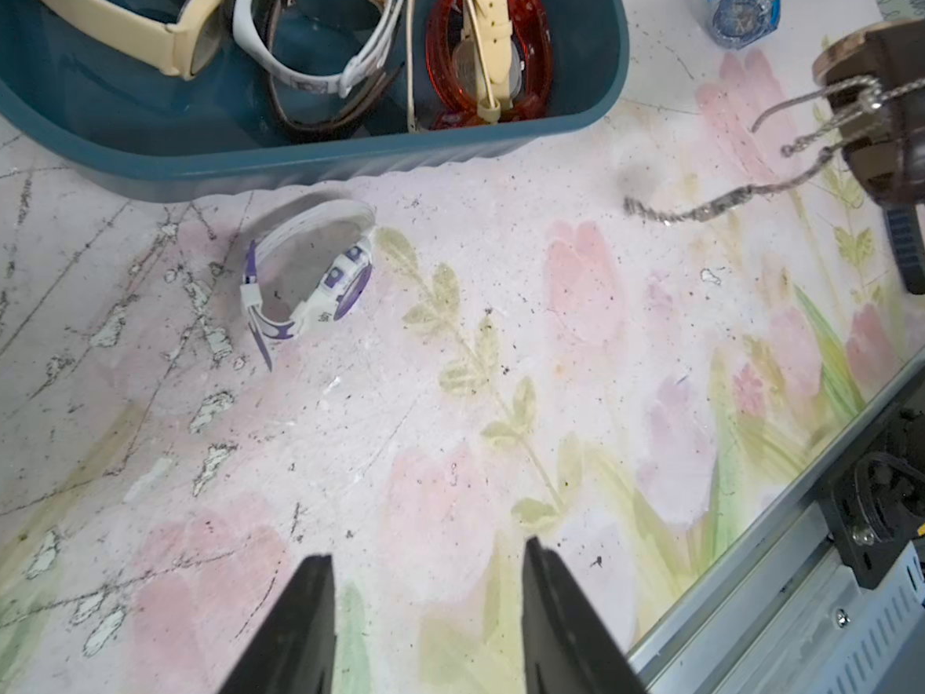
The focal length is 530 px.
Gripper needs to face the purple-and-white watch at (349,272). What's the shift across and up/down in m? Roughly is fine. Use a full sentence. For the TCP to aim directly at the purple-and-white watch at (349,272), the required in-plane correction is 0.03 m to the left and 0.00 m up.
In the tool frame, what's the up/down move from the current aim to the dark teal storage box at (166,138) in m? Roughly is fine. Use a full sentence. The vertical component of the dark teal storage box at (166,138)'s offset from the gripper axis, in the wrist image, is 0.04 m up.
How much more must the gripper move forward for its fingers to be level with the purple-and-white watch at (349,272) in m? Roughly is fine. Use a full sentence. The purple-and-white watch at (349,272) lies ahead of the gripper tips, along the gripper axis, by 0.12 m.
In this wrist-cam shot, is the dark teal storage box at (166,138) on the left or the right side of the fingers? Use a full sentence. The dark teal storage box at (166,138) is positioned to the gripper's left.
how far forward along the gripper's axis is the dark teal storage box at (166,138) relative to the finger tips
Use m. Roughly is fine. Use a full sentence. The approach depth from the fingertips to the dark teal storage box at (166,138) is about 0.15 m.
